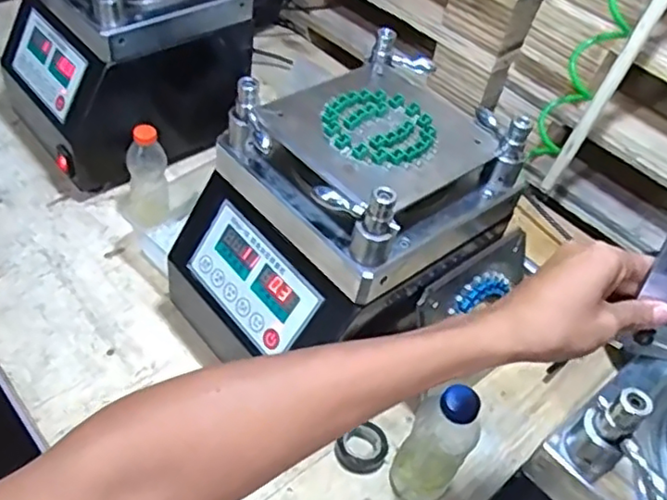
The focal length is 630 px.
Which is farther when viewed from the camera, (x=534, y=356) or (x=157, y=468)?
(x=534, y=356)

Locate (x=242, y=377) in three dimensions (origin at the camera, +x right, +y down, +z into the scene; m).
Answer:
(-0.052, 0.072, 0.348)

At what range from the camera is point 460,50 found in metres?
1.13

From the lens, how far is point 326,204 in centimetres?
52.3

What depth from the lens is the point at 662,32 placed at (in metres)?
0.90

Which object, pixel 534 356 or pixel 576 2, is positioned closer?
pixel 534 356

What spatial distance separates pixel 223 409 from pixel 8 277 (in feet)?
1.80

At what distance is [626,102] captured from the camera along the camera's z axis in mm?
1018

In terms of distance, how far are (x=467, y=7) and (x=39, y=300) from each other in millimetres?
812

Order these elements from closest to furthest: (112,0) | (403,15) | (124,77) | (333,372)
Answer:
(333,372) < (112,0) < (124,77) < (403,15)

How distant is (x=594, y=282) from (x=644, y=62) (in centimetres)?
58.1

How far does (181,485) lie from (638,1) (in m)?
0.85

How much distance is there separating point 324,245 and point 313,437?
218 millimetres

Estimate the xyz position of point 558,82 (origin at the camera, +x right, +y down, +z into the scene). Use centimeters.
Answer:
(33.8, -25.2, 100.2)

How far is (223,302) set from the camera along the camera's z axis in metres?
0.62

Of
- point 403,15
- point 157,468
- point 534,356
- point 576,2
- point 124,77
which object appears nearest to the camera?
point 157,468

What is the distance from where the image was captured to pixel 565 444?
0.43 metres

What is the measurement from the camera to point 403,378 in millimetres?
381

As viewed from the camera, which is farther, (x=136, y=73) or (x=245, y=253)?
(x=136, y=73)

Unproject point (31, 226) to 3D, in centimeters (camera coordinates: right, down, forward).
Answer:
(-39.7, -3.1, 80.2)

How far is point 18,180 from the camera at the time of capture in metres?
0.88

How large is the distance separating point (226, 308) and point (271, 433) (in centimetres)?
29.4

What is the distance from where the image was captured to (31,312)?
71.3cm
